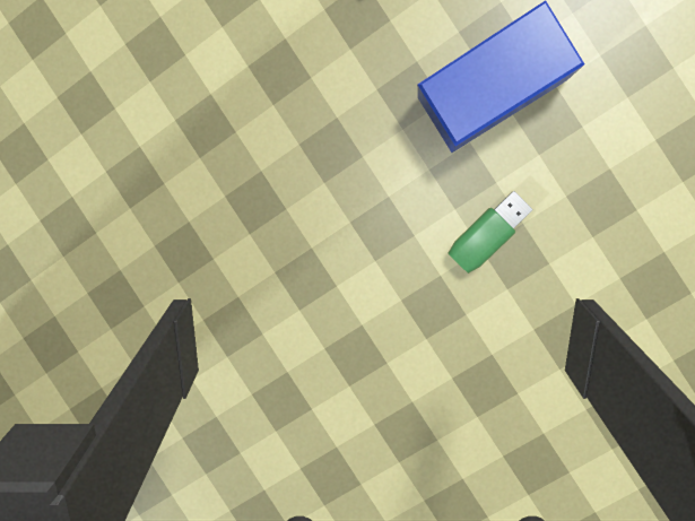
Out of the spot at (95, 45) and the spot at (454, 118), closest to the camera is the spot at (454, 118).
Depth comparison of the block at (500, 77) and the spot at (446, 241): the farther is the spot at (446, 241).
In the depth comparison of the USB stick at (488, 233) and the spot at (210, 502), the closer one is the USB stick at (488, 233).
